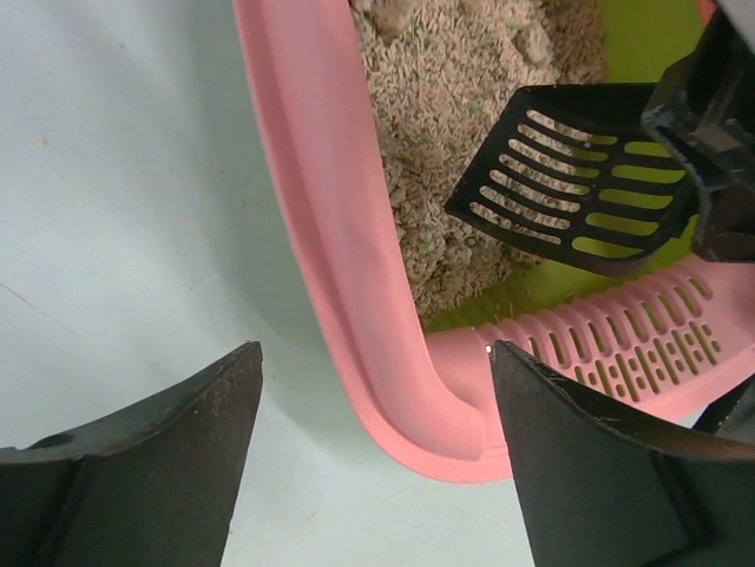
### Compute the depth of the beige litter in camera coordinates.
29.2 cm

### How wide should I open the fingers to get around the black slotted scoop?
11.1 cm

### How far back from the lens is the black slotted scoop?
25.9 cm

